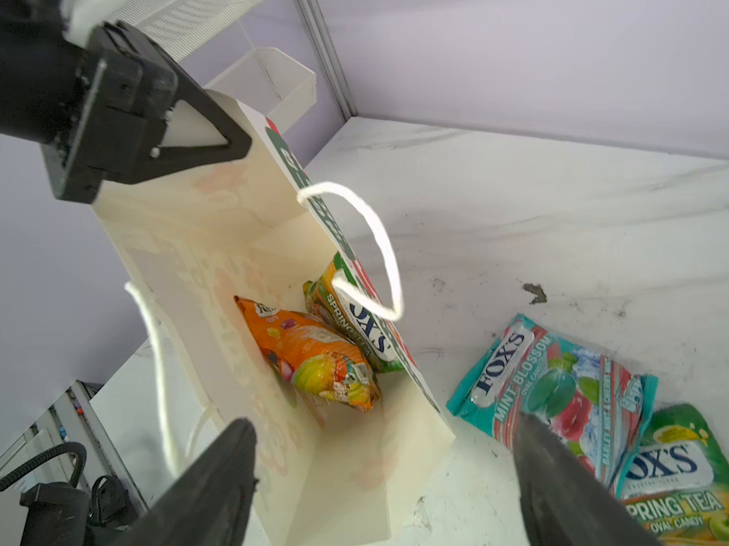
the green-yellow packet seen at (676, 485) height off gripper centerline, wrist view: Down 8.1 in
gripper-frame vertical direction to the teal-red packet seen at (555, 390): Down
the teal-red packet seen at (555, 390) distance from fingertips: 11.7 in
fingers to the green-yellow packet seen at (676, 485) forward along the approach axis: 4.0 in
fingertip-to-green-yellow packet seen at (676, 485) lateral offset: Right 9.2 in
